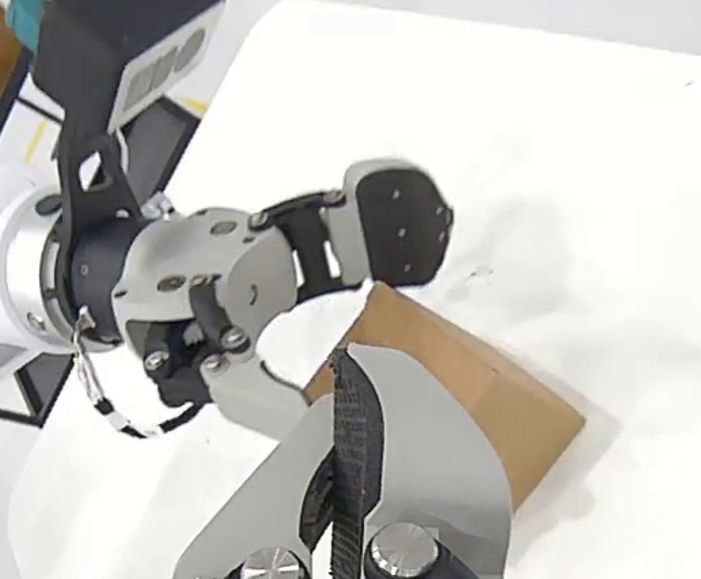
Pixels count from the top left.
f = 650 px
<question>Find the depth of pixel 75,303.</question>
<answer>28.5 centimetres.</answer>
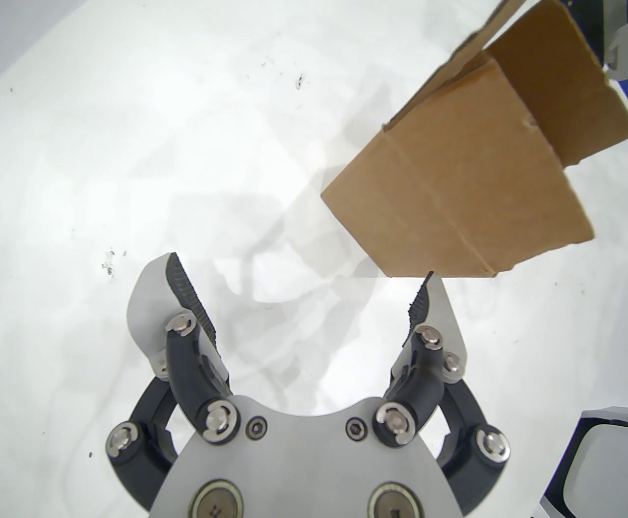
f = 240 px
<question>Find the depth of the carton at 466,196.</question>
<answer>8.6 centimetres.</answer>
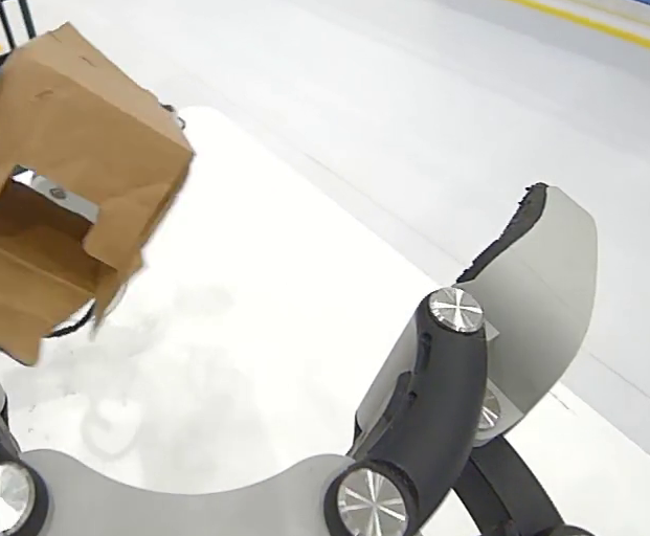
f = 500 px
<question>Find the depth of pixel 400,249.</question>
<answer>146.7 centimetres.</answer>
